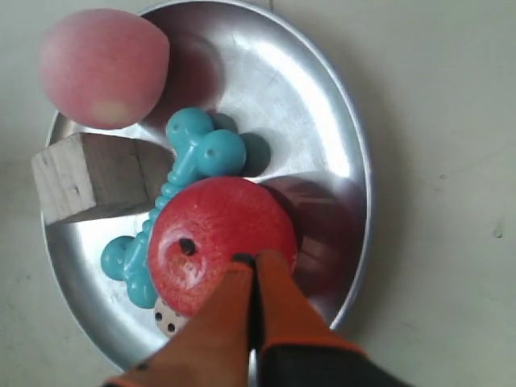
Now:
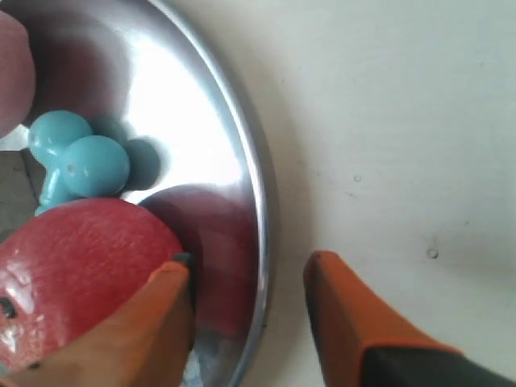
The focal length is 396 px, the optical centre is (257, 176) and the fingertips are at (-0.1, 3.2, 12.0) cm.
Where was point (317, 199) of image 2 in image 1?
[409, 193]
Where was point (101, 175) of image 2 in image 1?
[229, 160]
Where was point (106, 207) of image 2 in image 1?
[247, 182]
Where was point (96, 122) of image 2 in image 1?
[213, 119]
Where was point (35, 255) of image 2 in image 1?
[213, 209]
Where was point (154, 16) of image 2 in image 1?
[272, 32]
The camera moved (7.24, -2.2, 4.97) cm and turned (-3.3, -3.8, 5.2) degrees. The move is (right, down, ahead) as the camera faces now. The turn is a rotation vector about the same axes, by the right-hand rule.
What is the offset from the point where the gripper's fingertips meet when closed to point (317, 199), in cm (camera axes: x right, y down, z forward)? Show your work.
Match in image 1: (409, 193)
Lens distortion: small
Without the rotation = (409, 193) rotated by (3.3, 3.8, -5.2) degrees = (440, 155)
Parallax in x = 440 - 317 = 123 px
Pixels from centre = 440 - 257 = 183 px
Depth = (focal length · move right - pixels from centre · move ahead) / parallax = (396 · 7.24 - 183 · 4.97) / 123 = (2867.04 - 909.51) / 123 = 1957.53 / 123 = 15.9 cm
Right of the camera = (x - centre x) · depth / focal length = (317 - 257) · 15.9 / 396 = 2.4 cm
Down from the camera = (y - centre y) · depth / focal length = (199 - 176) · 15.9 / 396 = 0.9 cm
From the fingertips = (right, down, depth) - fingertips = (2.4, 0.9, 15.9) - (-0.1, 3.2, 12.0) = (2.5, -2.3, 3.9) cm
Between the fingers? no
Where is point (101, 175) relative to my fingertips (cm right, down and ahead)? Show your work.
Match in image 1: (229, 160)
Lens distortion: small
Without the rotation = (229, 160) rotated by (3.3, 3.8, -5.2) degrees = (253, 139)
Parallax in x = 253 - 101 = 152 px
Pixels from centre = 253 - 257 = -4 px
Depth = (focal length · move right - pixels from centre · move ahead) / parallax = (396 · 7.24 - (-4) · 4.97) / 152 = (2867.04 - (-19.88)) / 152 = 2886.92 / 152 = 19.0 cm
Right of the camera = (x - centre x) · depth / focal length = (101 - 257) · 19.0 / 396 = -7.5 cm
Down from the camera = (y - centre y) · depth / focal length = (175 - 176) · 19.0 / 396 = 0.0 cm
From the fingertips = (right, down, depth) - fingertips = (-7.5, 0.0, 19.0) - (-0.1, 3.2, 12.0) = (-7.4, -3.2, 7.0) cm
Between the fingers? no
